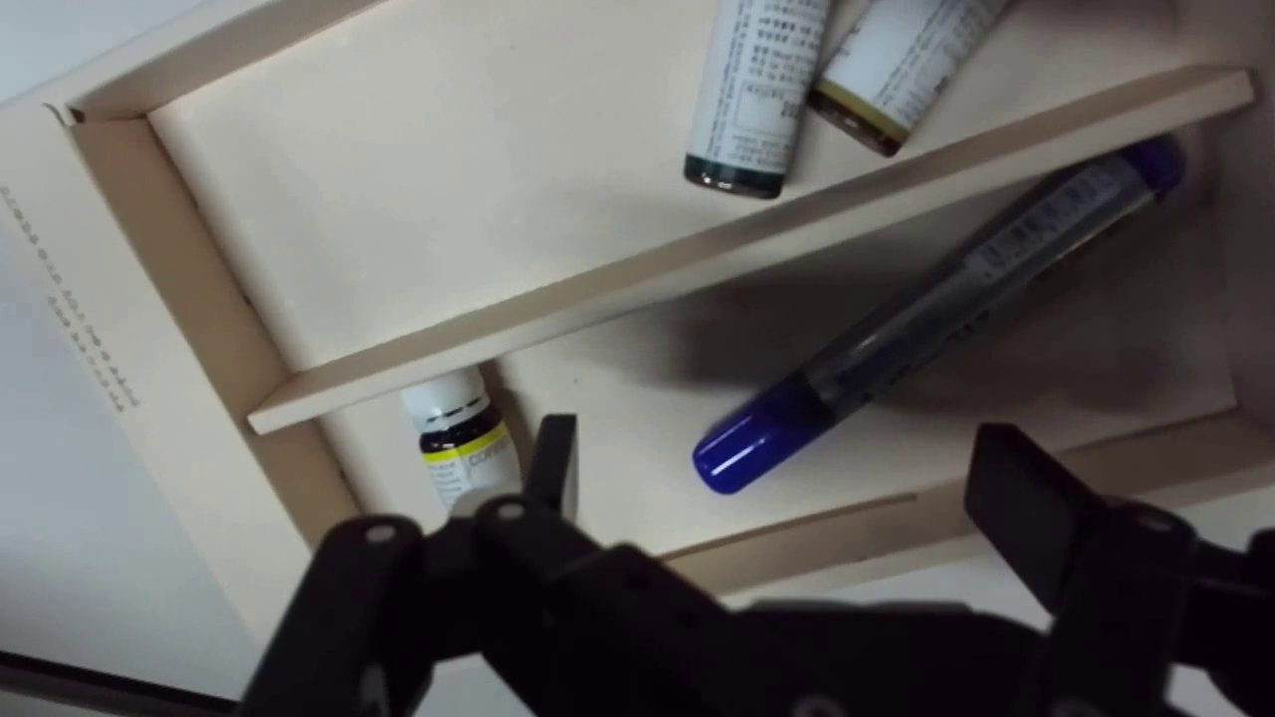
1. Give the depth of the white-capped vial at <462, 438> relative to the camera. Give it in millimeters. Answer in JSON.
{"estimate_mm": 195}
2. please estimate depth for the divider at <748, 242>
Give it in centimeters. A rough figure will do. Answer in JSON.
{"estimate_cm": 17}
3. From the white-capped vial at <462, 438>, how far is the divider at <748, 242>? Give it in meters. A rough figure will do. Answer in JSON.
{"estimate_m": 0.09}
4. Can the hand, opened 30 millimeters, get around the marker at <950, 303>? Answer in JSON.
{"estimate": true}
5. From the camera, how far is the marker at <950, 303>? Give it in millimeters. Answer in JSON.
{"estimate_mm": 167}
